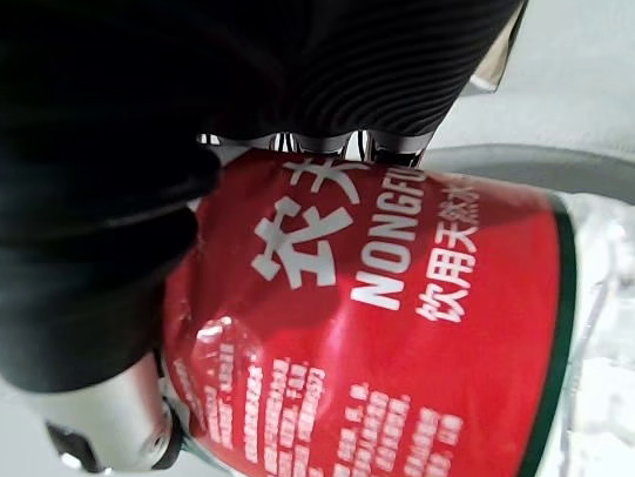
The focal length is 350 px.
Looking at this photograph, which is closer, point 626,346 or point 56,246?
point 56,246

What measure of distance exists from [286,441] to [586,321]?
6.1 cm

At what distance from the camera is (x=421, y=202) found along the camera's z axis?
3.01 inches

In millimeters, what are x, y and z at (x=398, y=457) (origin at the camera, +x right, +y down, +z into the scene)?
(15, 41, 65)

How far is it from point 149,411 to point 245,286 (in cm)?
3.2

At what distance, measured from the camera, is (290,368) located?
0.066 meters

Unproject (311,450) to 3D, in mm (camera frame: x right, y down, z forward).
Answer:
(-1, 42, 68)

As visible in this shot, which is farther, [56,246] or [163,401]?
[163,401]

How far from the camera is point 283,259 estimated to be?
0.073m

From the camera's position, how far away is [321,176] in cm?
8.0

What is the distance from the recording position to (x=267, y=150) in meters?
0.088

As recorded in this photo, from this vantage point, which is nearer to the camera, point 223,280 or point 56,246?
point 56,246

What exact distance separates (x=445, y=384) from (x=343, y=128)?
57 mm

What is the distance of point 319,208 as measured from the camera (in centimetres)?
7.4

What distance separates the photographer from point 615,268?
7.0 cm

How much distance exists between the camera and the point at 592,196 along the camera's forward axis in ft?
0.267

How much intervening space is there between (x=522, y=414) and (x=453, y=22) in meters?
0.065

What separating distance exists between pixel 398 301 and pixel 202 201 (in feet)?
0.154

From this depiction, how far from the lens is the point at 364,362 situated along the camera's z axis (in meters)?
0.066

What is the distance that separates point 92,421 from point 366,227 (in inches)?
2.56

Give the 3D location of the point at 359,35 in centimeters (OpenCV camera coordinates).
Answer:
(0.6, -2.9, 5.4)
